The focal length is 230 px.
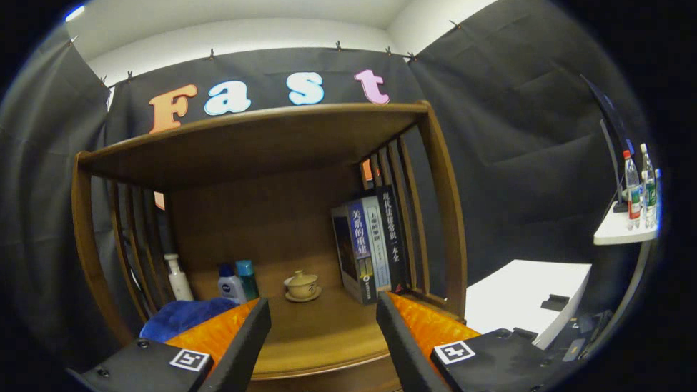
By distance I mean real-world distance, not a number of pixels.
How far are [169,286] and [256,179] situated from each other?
16.09 inches

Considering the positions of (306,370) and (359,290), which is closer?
(306,370)

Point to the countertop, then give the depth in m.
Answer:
[321,338], 0.332 m

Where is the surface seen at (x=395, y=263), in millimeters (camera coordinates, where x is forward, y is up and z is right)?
(478, -164, 105)

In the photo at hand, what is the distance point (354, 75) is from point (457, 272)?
1289mm

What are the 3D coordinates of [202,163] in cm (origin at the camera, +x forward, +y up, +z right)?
(38.3, 7.5, -27.6)

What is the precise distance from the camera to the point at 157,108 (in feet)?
2.638

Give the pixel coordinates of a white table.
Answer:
[525,295]

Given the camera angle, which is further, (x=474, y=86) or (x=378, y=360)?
(x=474, y=86)

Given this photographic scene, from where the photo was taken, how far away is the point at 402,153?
1.485 feet

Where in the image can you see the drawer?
(316, 386)

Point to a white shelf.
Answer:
[618,231]

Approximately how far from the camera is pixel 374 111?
12.85 inches

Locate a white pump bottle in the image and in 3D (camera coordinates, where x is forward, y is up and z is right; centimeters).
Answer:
[178,278], at (40.9, -22.3, -39.4)

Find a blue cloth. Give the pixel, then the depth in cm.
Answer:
(181,317), 29.7 cm

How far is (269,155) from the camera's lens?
17.50 inches

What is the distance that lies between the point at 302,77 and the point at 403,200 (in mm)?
1012

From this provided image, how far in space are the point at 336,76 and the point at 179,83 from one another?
0.867 metres

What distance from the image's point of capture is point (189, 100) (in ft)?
2.847

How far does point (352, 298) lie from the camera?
0.511m

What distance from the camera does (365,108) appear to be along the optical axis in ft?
1.041

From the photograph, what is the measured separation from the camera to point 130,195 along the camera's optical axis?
12.83 inches

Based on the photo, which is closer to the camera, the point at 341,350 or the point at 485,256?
the point at 341,350
